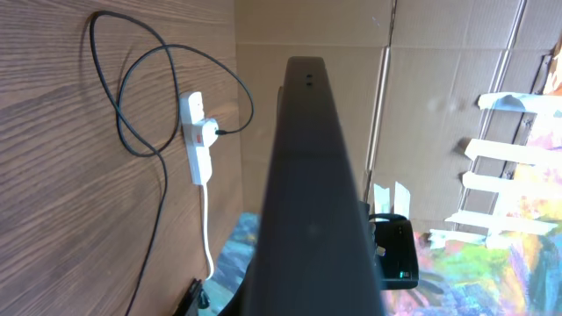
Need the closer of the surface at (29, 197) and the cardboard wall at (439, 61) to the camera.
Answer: That's the surface at (29, 197).
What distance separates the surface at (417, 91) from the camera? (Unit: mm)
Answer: About 813 mm from the camera.
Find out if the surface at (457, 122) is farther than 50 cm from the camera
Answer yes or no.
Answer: Yes.
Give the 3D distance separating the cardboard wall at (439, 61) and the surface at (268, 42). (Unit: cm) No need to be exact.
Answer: Close to 48 cm.
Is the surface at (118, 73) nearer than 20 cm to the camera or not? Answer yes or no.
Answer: No.
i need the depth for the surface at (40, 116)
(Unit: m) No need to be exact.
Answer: Depth: 0.29 m.
